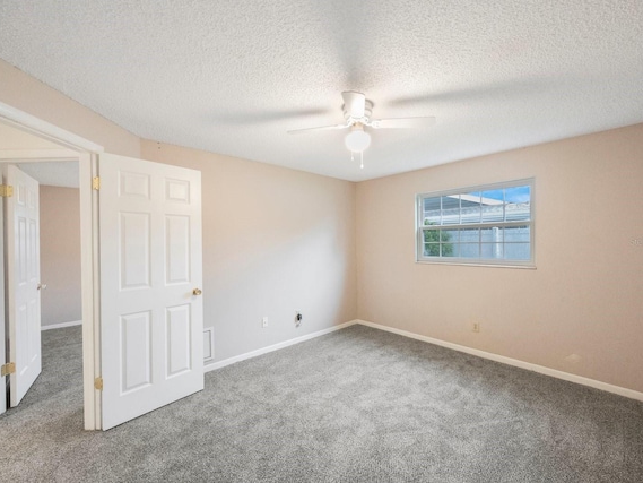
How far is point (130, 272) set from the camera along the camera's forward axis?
6.94 feet

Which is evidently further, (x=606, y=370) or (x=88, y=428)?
(x=606, y=370)

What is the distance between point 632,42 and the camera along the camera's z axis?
55.3 inches

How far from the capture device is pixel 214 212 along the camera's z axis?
9.90 ft

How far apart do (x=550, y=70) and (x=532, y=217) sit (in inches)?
70.7

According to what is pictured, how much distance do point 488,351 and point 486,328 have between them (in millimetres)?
250

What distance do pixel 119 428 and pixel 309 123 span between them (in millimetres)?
2676

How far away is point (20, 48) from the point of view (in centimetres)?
132

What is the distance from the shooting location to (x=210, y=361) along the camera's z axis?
9.66 feet

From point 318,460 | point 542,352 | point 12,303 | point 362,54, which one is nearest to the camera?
point 362,54

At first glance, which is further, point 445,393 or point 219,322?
point 219,322

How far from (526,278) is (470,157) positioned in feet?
4.72

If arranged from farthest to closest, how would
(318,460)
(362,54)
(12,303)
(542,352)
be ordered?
1. (542,352)
2. (12,303)
3. (318,460)
4. (362,54)

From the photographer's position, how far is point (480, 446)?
1888 mm

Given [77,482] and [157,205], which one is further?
[157,205]

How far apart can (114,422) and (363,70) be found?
2.85 meters

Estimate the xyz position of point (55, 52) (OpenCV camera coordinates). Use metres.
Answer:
(-1.32, -0.94, 1.37)

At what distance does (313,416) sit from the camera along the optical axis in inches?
85.5

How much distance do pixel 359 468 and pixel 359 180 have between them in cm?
361

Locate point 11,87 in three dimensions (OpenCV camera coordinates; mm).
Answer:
(-1652, -820, 1455)

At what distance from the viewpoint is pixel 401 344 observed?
12.1 ft

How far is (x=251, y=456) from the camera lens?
5.78 ft

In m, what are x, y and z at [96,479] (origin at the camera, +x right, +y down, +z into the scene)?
(-1.28, 1.34, 1.57)
